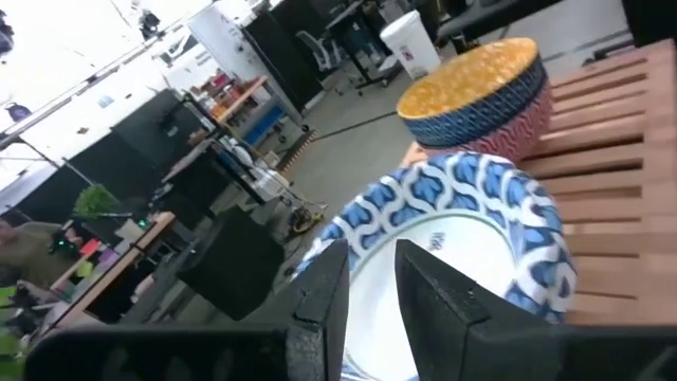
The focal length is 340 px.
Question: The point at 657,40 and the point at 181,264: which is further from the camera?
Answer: The point at 181,264

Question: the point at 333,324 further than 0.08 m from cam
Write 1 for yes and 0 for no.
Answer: 0

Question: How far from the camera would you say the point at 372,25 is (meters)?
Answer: 4.54 m

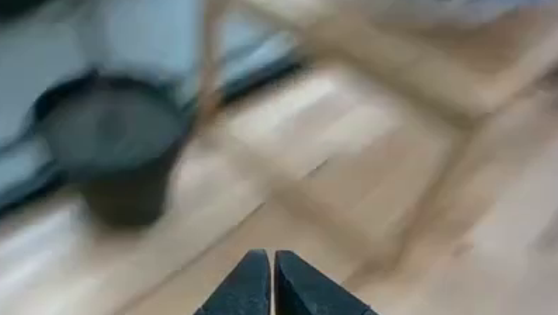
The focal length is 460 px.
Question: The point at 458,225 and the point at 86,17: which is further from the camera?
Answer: The point at 86,17

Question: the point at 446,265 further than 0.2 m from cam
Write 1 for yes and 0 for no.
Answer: 1

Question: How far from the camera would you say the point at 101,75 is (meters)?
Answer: 0.37 m

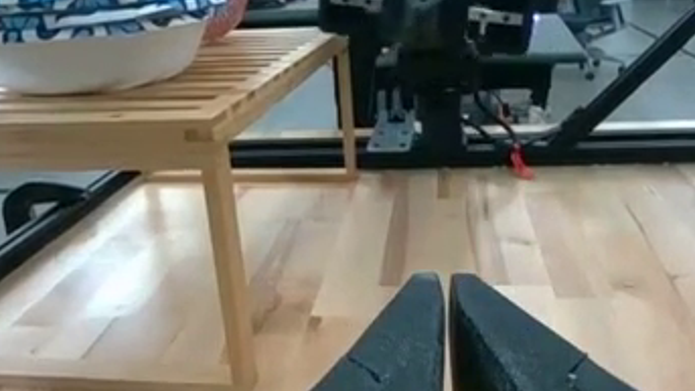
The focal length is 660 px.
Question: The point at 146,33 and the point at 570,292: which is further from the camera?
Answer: The point at 570,292

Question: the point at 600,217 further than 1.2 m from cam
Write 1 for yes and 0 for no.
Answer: 0

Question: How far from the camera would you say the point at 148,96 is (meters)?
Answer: 0.40 m

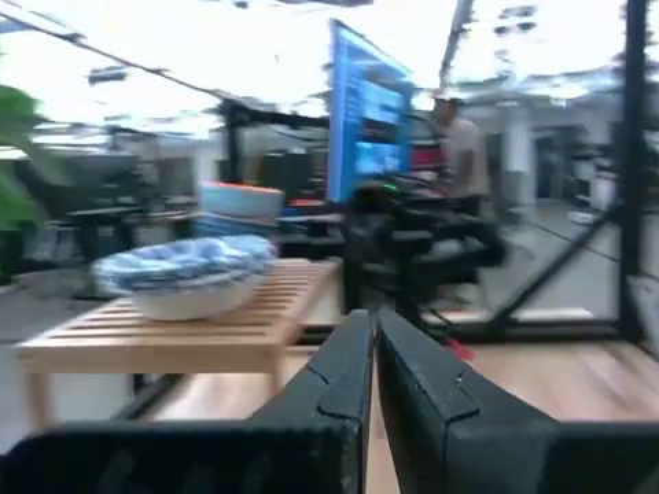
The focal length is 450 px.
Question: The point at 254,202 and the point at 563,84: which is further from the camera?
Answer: The point at 563,84

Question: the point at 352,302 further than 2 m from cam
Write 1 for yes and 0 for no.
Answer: 0

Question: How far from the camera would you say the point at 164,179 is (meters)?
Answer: 4.80 m

